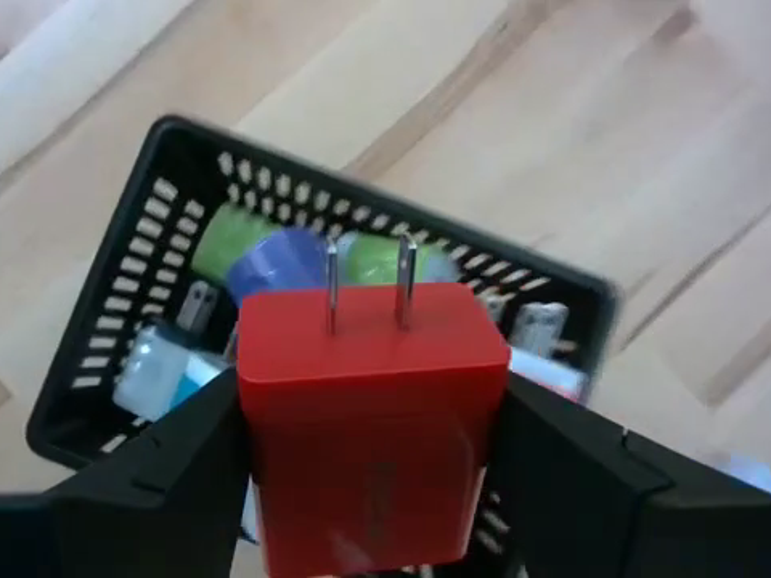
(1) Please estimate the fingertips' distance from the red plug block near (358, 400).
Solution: 2.9 centimeters
